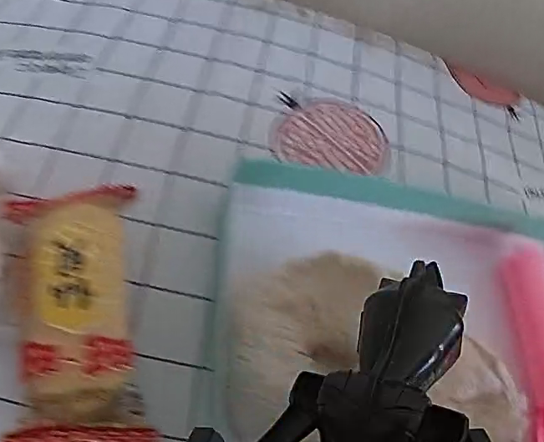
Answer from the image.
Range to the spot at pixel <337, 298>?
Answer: Approximately 195 mm
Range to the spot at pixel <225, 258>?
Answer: Approximately 188 mm
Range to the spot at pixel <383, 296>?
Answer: Approximately 120 mm
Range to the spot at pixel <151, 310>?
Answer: Approximately 199 mm
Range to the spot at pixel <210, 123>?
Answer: Approximately 259 mm
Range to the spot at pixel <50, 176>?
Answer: Approximately 220 mm
